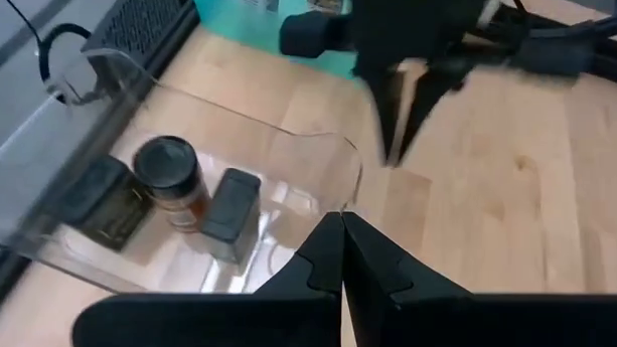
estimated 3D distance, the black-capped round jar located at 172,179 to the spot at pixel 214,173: 12 cm
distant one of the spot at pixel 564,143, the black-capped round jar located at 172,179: the spot at pixel 564,143
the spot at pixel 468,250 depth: 35 cm
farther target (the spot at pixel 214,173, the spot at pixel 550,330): the spot at pixel 214,173
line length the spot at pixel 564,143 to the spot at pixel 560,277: 19 cm
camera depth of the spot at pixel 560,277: 35 cm
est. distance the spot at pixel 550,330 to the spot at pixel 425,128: 41 cm
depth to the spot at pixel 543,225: 38 cm
